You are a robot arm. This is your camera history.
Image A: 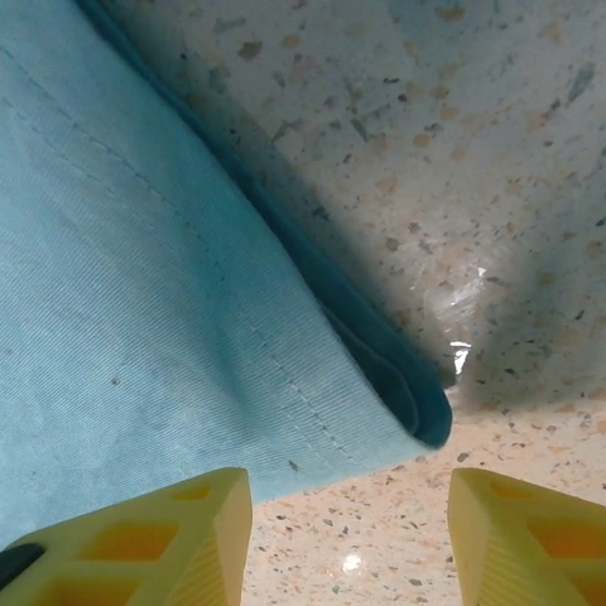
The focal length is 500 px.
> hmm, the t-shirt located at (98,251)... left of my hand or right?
Relative to the end effector, the t-shirt located at (98,251) falls on the left.
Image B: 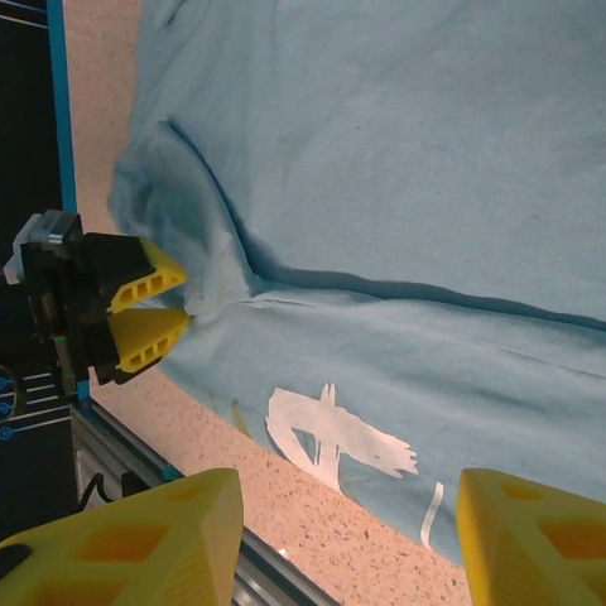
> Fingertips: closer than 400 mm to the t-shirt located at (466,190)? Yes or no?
Yes.
